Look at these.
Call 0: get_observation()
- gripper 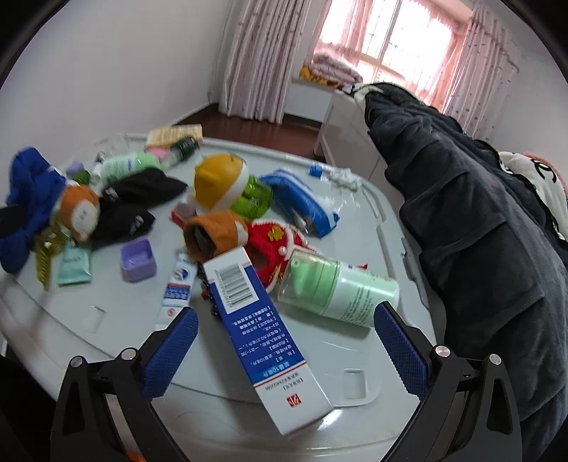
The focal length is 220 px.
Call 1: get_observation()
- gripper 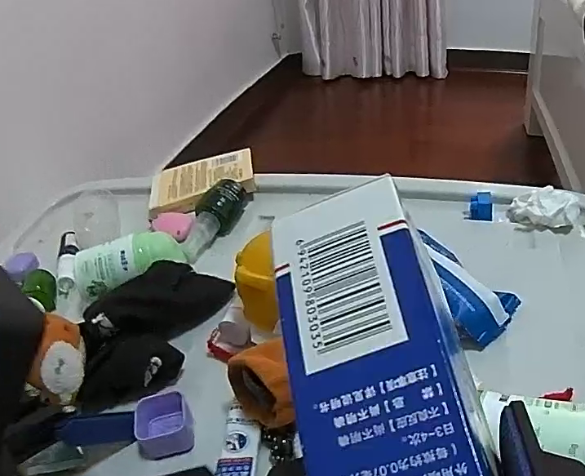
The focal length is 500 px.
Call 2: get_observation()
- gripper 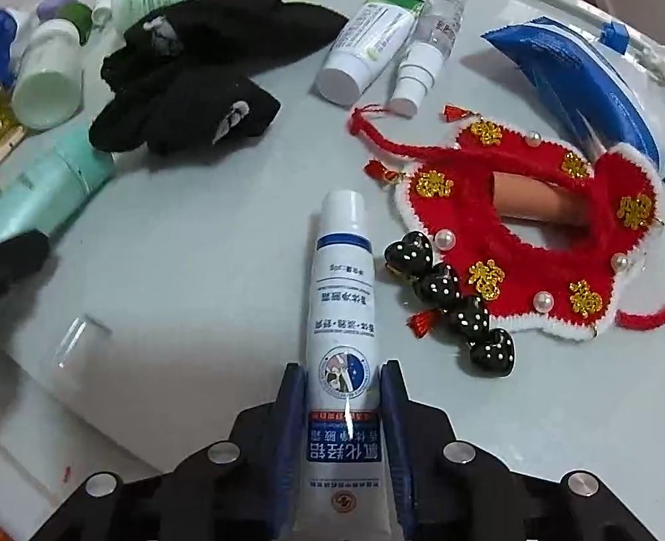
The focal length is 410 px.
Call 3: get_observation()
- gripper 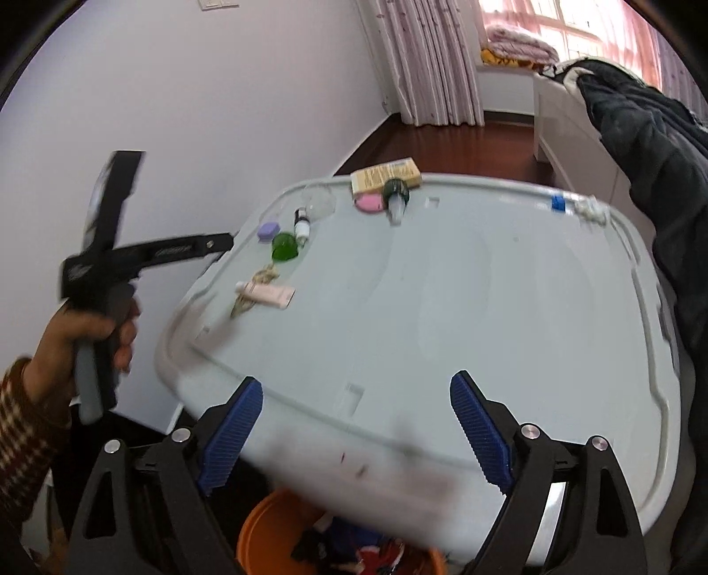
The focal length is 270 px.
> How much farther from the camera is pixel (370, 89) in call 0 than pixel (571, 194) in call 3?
0.342 m
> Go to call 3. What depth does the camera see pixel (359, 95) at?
1.198 m
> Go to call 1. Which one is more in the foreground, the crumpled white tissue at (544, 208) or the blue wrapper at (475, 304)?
the blue wrapper
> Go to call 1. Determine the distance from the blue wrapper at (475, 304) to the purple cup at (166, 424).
0.199 m
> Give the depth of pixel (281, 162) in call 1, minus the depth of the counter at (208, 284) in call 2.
1.325 m
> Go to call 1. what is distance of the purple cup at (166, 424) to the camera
0.273 m
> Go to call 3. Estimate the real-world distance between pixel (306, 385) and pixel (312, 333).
0.057 m
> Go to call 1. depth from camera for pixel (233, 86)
1.662 m
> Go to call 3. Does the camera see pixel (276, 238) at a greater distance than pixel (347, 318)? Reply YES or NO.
YES
